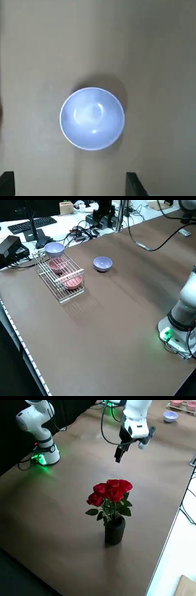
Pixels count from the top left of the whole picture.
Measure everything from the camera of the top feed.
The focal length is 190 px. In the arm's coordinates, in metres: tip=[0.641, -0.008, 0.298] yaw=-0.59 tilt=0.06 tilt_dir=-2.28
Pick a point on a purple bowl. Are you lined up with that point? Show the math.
Purple bowl: pixel (92, 119)
Where the gripper would land: (80, 113)
Offset right in the image: about 0.028 m
Offset up in the image: about -0.014 m
Image right, in the arm's axes = (cos(yaw), sin(yaw)) = (cos(-0.59), sin(-0.59)) = (0.831, -0.556)
Image up, in the arm's axes = (-sin(yaw), cos(yaw)) = (0.556, 0.831)
Move = offset right * image right + offset up * image up = 0.028 * (0.831, -0.556) + (-0.014) * (0.556, 0.831) = (0.015, -0.027) m
Target = tip + move = (0.641, -0.008) + (0.015, -0.027) = (0.656, -0.035) m
Length of the move = sqrt(0.015^2 + (-0.027)^2) = 0.031 m
Lined up (within 0.02 m)? 0.031 >= 0.02, so no
